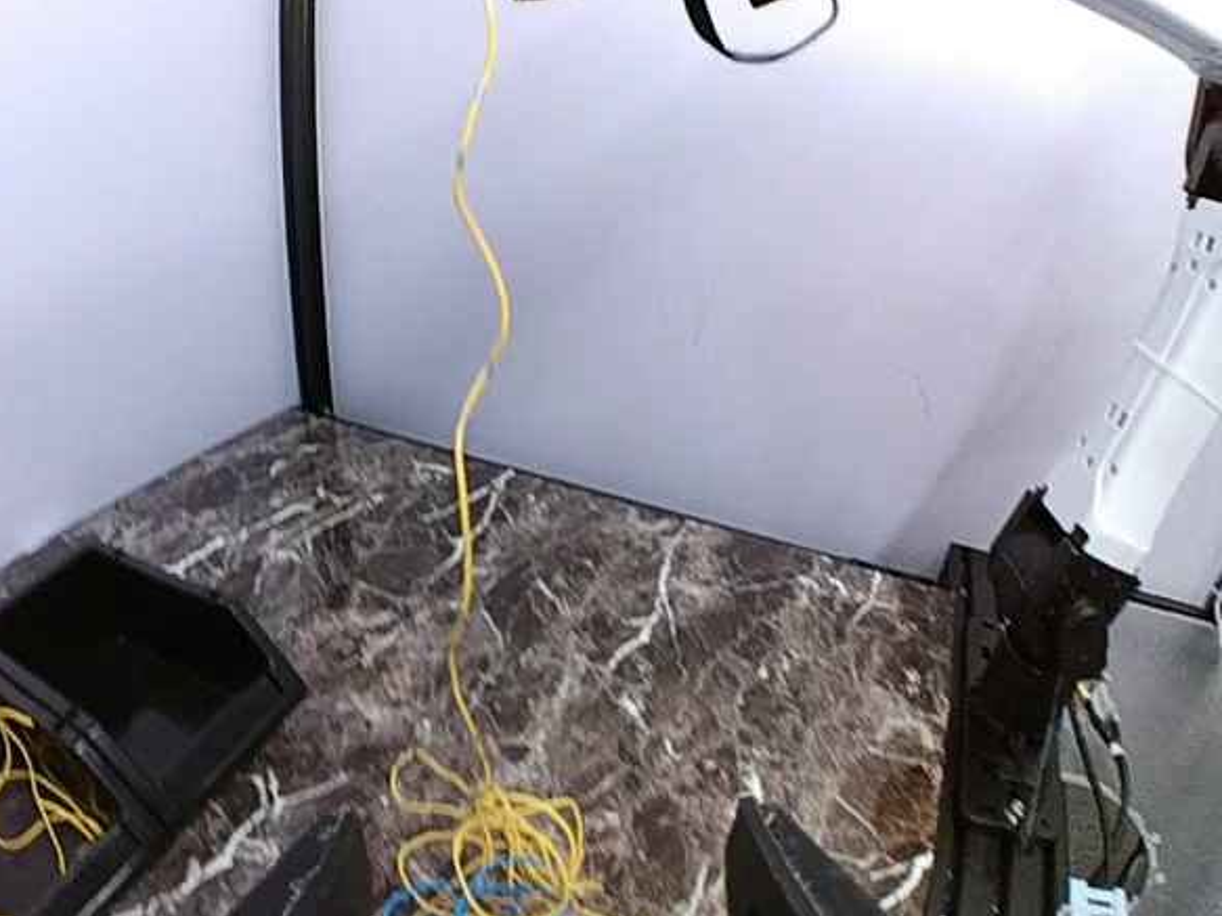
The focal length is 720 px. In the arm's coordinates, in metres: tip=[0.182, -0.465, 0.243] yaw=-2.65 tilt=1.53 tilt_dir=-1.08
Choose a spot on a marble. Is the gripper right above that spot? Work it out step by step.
Marble: at (665, 667)
Where the gripper would land: below the picture
Gap right in the picture ≈ 0.086 m
Gap up in the picture ≈ 0.284 m
Picture right, in the arm's axes = (cos(yaw), sin(yaw)) = (cos(-2.65), sin(-2.65)) = (-0.882, -0.472)
Picture up, in the arm's axes = (-sin(yaw), cos(yaw)) = (0.472, -0.882)
Move = gap right × picture right + gap up × picture up = 0.086 × (-0.882, -0.472) + 0.284 × (0.472, -0.882) = (0.058, -0.291) m
Target = tip + move = (0.182, -0.465) + (0.058, -0.291) = (0.240, -0.756) m
Distance to move = √(0.058² + (-0.291)²) = 0.297 m
Lined up (within 0.02 m)? 0.297 ≥ 0.02, so no
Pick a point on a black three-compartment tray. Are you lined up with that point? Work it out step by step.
Black three-compartment tray: at (147, 682)
Where the gripper would land: below the picture
Gap right in the picture ≈ -0.249 m
Gap up in the picture ≈ 0.243 m
Picture right, in the arm's axes = (cos(yaw), sin(yaw)) = (cos(-2.65), sin(-2.65)) = (-0.882, -0.472)
Picture up, in the arm's axes = (-sin(yaw), cos(yaw)) = (0.472, -0.882)
Move = gap right × picture right + gap up × picture up = -0.249 × (-0.882, -0.472) + 0.243 × (0.472, -0.882) = (0.334, -0.097) m
Target = tip + move = (0.182, -0.465) + (0.334, -0.097) = (0.516, -0.562) m
Distance to move = √(0.334² + (-0.097)²) = 0.348 m
Lined up (within 0.02 m)? 0.348 ≥ 0.02, so no
